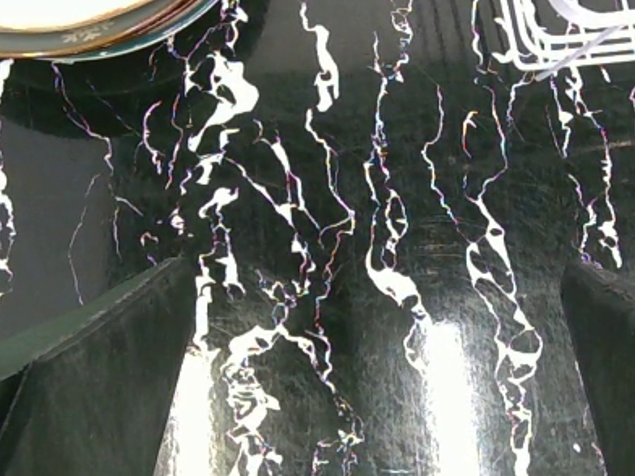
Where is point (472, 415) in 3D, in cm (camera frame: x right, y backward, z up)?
(8.1, -32.8, -9.2)

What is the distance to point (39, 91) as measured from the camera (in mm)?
354

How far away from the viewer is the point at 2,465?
0.081m

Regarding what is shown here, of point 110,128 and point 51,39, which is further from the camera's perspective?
point 110,128

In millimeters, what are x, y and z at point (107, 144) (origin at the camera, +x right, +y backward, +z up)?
(-111, -350, 50)

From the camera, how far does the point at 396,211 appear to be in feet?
1.130

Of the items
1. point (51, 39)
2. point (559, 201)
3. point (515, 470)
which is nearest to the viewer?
point (51, 39)

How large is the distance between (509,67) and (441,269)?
5.04 inches

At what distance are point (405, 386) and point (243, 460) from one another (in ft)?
0.290

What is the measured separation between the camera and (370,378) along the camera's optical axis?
33.1cm

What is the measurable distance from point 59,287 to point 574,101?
301 mm

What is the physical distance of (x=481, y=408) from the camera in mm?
329

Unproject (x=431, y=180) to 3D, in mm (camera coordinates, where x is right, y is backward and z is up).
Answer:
(64, -347, 32)

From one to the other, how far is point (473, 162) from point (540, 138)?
1.70 inches

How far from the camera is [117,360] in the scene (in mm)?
112

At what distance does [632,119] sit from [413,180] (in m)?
0.139

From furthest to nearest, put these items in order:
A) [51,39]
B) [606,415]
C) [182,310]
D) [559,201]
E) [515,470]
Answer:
[559,201]
[515,470]
[51,39]
[182,310]
[606,415]

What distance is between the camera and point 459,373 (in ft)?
1.088

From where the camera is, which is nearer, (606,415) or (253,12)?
(606,415)

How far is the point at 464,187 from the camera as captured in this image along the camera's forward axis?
34.7 centimetres

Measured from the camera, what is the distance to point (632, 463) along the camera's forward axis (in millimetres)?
108

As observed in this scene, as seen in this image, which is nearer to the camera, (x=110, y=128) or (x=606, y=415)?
(x=606, y=415)
